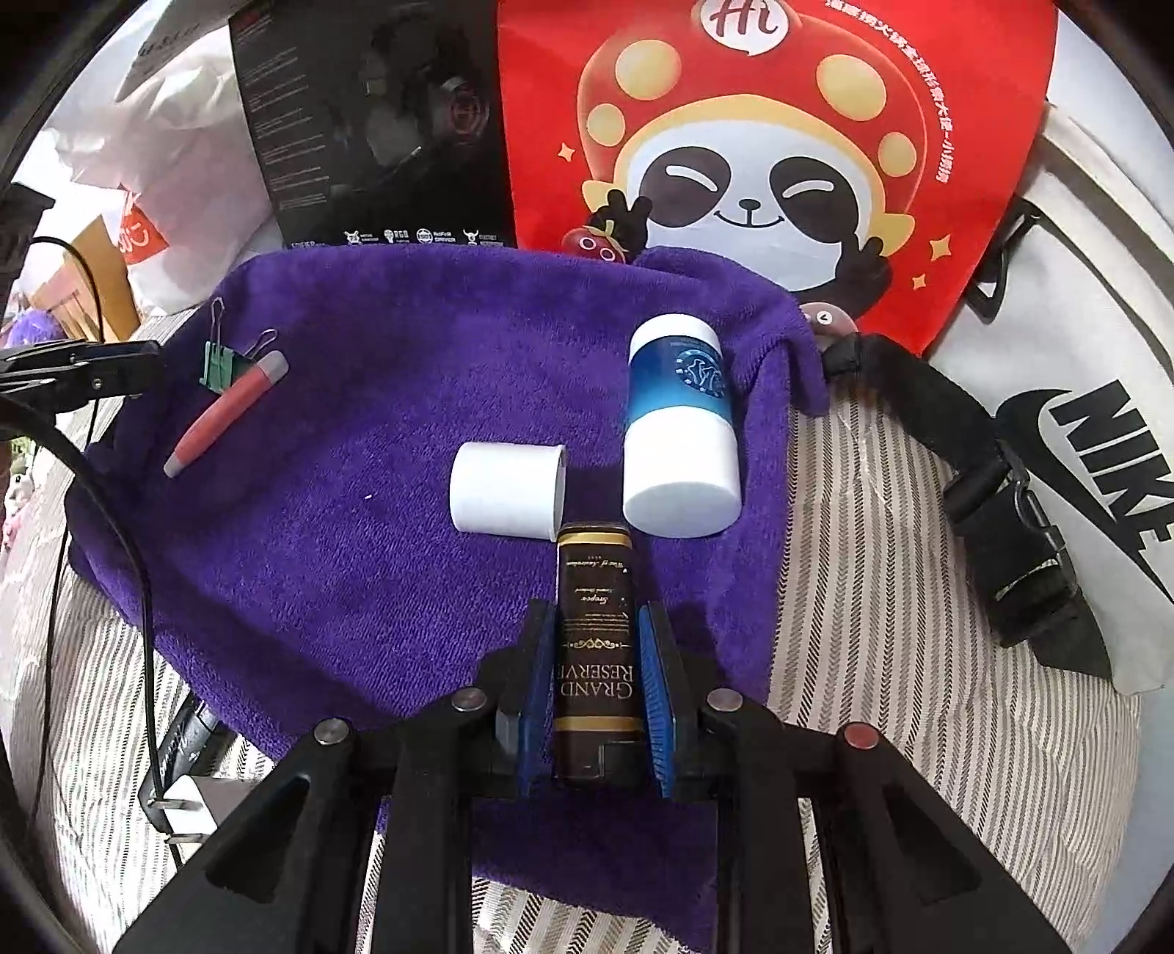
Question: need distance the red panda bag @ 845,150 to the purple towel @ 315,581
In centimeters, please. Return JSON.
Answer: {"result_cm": 25.6}

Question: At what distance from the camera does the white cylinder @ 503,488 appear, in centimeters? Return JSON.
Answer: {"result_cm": 12.5}

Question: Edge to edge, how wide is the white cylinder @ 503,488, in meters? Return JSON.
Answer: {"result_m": 0.034}

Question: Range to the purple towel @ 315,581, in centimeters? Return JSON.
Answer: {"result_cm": 13.4}

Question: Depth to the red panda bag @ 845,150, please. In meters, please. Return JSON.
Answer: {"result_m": 0.116}

